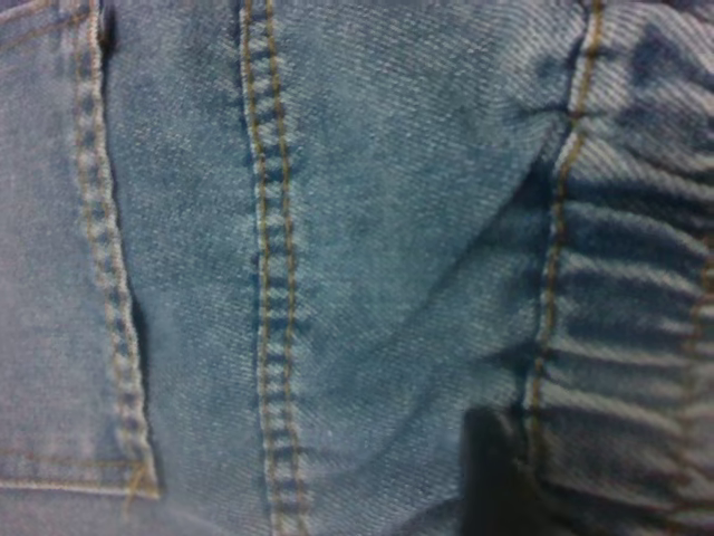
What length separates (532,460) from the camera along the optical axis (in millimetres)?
132

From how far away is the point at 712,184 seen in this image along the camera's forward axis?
4.53 inches

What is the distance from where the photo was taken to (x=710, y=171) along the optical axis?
4.50 inches

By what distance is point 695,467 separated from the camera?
0.398 feet

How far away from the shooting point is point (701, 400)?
0.396 ft

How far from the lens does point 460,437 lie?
0.14m

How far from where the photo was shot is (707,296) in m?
0.12
